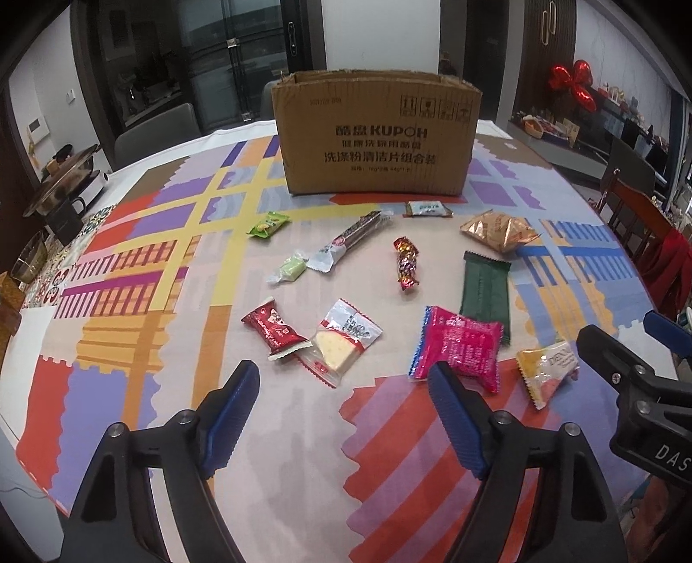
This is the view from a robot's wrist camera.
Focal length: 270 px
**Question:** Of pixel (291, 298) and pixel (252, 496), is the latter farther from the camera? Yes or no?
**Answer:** no

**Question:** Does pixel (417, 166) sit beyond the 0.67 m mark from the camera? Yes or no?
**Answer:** no

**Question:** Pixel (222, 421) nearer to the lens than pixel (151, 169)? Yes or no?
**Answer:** yes

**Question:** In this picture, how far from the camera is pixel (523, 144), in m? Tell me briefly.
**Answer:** Around 0.485 m.

